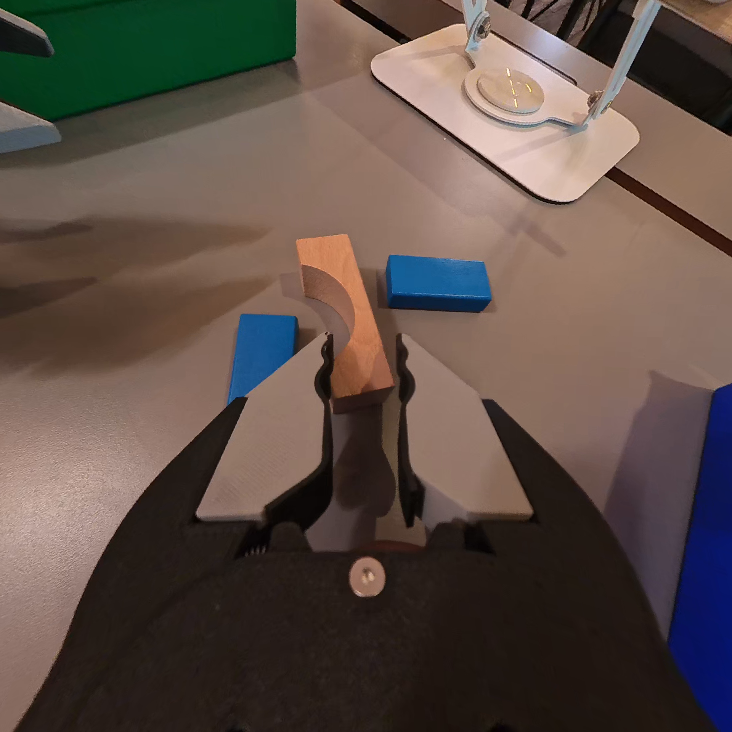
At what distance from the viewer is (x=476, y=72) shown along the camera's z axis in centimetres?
28.7

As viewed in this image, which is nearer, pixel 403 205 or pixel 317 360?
pixel 317 360

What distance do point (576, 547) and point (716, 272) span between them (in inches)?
12.16

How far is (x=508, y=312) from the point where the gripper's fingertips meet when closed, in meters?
0.11

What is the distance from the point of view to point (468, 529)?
6.3cm

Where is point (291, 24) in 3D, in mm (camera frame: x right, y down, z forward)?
(-61, -280, 252)

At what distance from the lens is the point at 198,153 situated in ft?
0.71

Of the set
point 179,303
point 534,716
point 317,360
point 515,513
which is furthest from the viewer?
point 179,303

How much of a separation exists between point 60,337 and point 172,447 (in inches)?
3.35

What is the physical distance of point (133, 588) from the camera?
2.03 inches

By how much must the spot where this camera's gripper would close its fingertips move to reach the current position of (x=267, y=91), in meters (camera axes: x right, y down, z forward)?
(-0.081, -0.212, 0.100)

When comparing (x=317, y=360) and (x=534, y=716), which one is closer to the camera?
(x=534, y=716)

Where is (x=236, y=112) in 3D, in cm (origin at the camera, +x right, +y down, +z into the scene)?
(-10.0, -19.7, 23.9)

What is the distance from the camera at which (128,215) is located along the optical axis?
0.627ft

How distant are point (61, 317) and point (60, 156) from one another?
0.413ft

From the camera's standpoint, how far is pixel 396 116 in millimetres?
262

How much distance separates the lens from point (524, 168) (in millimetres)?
250

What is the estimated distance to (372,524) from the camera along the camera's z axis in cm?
14.3

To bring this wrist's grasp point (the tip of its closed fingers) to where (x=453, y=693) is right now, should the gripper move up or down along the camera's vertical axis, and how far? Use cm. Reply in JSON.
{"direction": "down", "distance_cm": 5.6}

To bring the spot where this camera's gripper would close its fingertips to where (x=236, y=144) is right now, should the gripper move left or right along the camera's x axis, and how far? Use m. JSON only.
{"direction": "left", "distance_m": 0.095}

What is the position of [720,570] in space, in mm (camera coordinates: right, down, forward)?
(156, 90, 135)

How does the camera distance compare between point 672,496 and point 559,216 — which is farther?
point 559,216

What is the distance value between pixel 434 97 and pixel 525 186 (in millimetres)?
120

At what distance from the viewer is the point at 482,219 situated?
0.23 m

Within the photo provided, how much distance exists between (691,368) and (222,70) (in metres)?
0.41

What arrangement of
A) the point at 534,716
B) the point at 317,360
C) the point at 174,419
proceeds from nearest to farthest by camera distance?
the point at 534,716
the point at 317,360
the point at 174,419

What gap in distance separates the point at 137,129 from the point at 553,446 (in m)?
0.34
